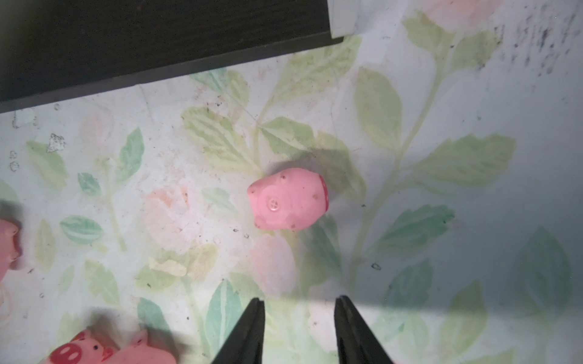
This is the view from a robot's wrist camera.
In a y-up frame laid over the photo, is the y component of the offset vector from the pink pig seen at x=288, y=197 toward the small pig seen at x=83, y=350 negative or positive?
Negative

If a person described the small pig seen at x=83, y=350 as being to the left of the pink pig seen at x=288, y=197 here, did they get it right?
Yes

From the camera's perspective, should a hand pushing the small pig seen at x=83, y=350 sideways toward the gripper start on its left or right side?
Left

